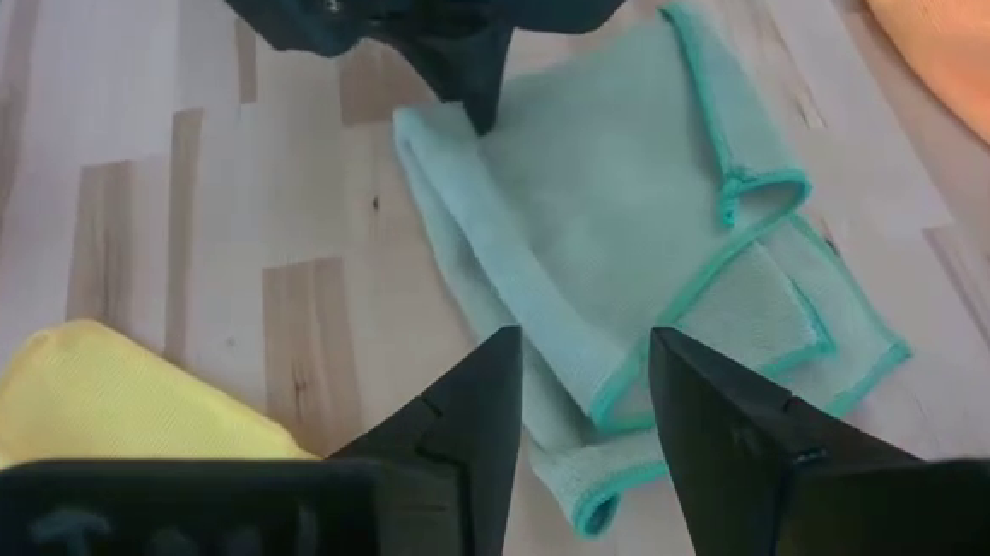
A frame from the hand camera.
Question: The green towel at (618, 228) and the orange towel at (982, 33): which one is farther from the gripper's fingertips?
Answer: the orange towel

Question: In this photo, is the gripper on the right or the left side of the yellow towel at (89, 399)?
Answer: right

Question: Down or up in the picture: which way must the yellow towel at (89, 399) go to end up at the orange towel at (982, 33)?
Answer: up

